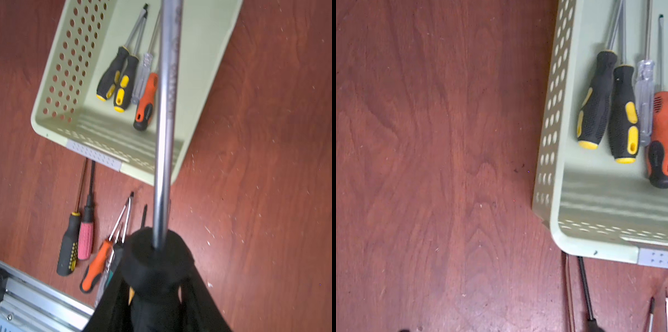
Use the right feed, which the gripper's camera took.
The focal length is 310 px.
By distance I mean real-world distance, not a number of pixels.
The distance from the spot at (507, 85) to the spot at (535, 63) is 34 mm.
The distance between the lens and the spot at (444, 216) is 279 mm.
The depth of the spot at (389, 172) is 272 mm.
